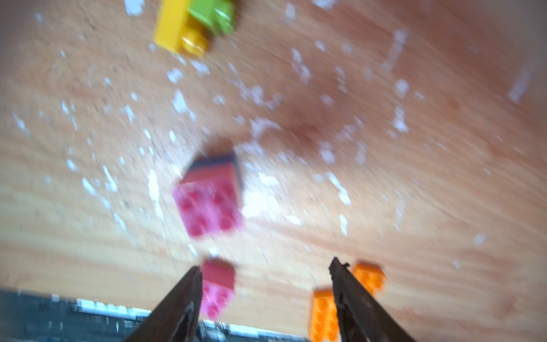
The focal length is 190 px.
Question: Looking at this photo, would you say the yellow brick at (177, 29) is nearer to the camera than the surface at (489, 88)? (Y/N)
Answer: Y.

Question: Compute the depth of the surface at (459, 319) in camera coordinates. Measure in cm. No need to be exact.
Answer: 25 cm.

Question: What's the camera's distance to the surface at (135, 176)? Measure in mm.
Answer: Maybe 133 mm.

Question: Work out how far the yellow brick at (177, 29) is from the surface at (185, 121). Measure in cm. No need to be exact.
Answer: They're about 5 cm apart.

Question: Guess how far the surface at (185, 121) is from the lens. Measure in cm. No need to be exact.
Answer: 12 cm.

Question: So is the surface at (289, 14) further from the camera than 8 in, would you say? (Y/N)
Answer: N.

